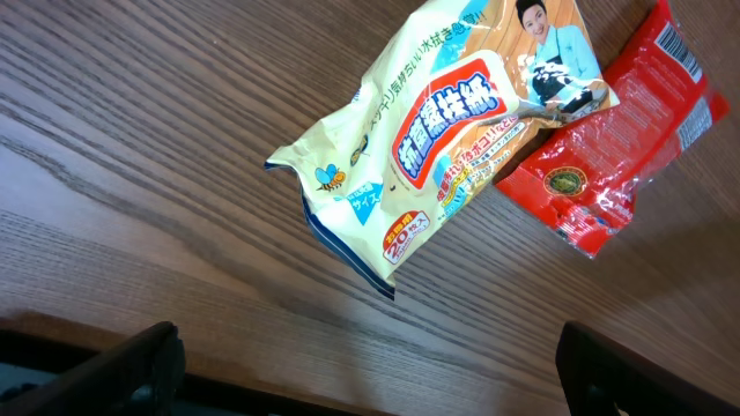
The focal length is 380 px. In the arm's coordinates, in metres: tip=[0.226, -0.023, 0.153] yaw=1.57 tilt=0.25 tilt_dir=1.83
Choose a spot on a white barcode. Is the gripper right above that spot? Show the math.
White barcode: at (668, 41)
Where the gripper would land: (315, 185)
Error right in the picture ≈ 0.239 m
Error up in the picture ≈ 0.079 m
Picture right, in the arm's axes = (cos(yaw), sin(yaw)) = (cos(1.57), sin(1.57)) = (0.001, 1.000)
Picture up, in the arm's axes = (-sin(yaw), cos(yaw)) = (-1.000, 0.001)
Move = error right × picture right + error up × picture up = 0.239 × (0.001, 1.000) + 0.079 × (-1.000, 0.001) = (-0.079, 0.239) m
Target = tip + move = (0.226, -0.023) + (-0.079, 0.239) = (0.147, 0.216) m
Length of the move = √((-0.079)² + 0.239²) = 0.252 m
Lined up (within 0.02 m)? 0.252 ≥ 0.02, so no
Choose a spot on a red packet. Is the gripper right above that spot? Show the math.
Red packet: at (574, 184)
Where the gripper would land: (315, 185)
Error right in the picture ≈ 0.187 m
Error up in the picture ≈ -0.017 m
Picture right, in the arm's axes = (cos(yaw), sin(yaw)) = (cos(1.57), sin(1.57)) = (0.001, 1.000)
Picture up, in the arm's axes = (-sin(yaw), cos(yaw)) = (-1.000, 0.001)
Move = error right × picture right + error up × picture up = 0.187 × (0.001, 1.000) + (-0.017) × (-1.000, 0.001) = (0.017, 0.187) m
Target = tip + move = (0.226, -0.023) + (0.017, 0.187) = (0.243, 0.164) m
Length of the move = √(0.017² + 0.187²) = 0.188 m
Lined up (within 0.02 m)? 0.188 ≥ 0.02, so no
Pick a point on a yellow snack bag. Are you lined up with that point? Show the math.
Yellow snack bag: at (483, 74)
Where the gripper would land: (315, 185)
Error right in the picture ≈ 0.097 m
Error up in the picture ≈ 0.058 m
Picture right, in the arm's axes = (cos(yaw), sin(yaw)) = (cos(1.57), sin(1.57)) = (0.001, 1.000)
Picture up, in the arm's axes = (-sin(yaw), cos(yaw)) = (-1.000, 0.001)
Move = error right × picture right + error up × picture up = 0.097 × (0.001, 1.000) + 0.058 × (-1.000, 0.001) = (-0.058, 0.097) m
Target = tip + move = (0.226, -0.023) + (-0.058, 0.097) = (0.168, 0.074) m
Length of the move = √((-0.058)² + 0.097²) = 0.113 m
Lined up (within 0.02 m)? 0.113 ≥ 0.02, so no
